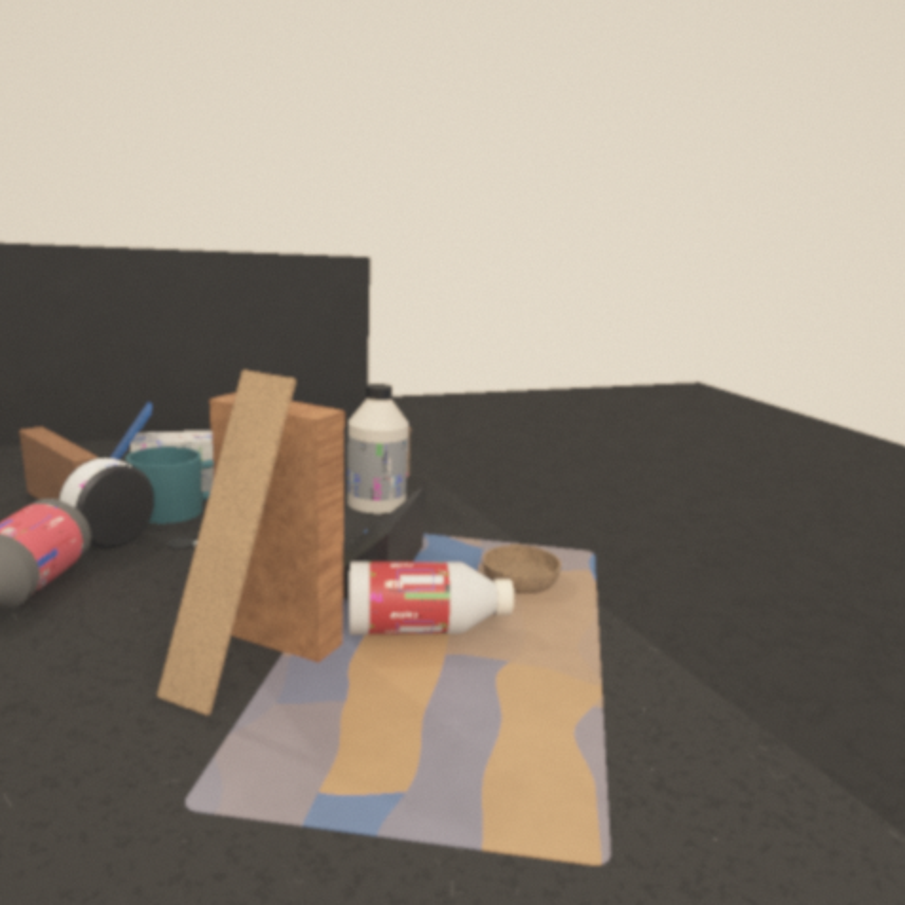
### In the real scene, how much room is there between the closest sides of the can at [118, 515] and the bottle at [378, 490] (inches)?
8.5 inches

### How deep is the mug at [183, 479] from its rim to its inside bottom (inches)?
2.2 inches

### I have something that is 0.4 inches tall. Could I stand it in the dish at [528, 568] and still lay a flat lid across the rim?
yes

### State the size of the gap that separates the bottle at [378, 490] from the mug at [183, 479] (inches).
5.0 inches

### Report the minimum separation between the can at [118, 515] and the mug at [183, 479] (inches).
0.6 inches

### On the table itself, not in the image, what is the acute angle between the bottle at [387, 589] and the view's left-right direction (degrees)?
6 degrees

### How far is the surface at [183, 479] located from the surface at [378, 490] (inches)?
8.3 inches

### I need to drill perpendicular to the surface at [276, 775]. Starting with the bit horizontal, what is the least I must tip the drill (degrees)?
90 degrees

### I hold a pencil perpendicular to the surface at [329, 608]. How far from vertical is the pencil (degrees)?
90 degrees

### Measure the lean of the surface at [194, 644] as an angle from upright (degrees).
25 degrees

